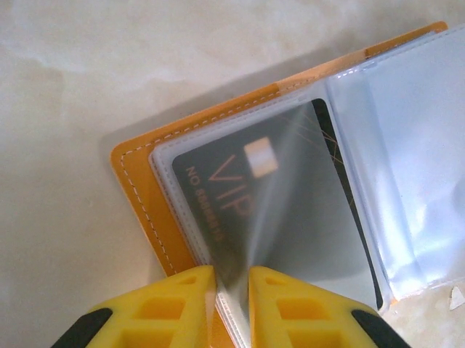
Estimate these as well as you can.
- If you guide a person sharing the camera's view toward the holder located at (139, 188) by clock directions, with 12 straight ahead, is it closer to 9 o'clock or 3 o'clock?
[A] 3 o'clock
[B] 9 o'clock
- [B] 9 o'clock
- After a horizontal flip of this frame, like a selfie preview, where would the holder located at (139, 188) appear: left or right?
[A] left
[B] right
- [B] right
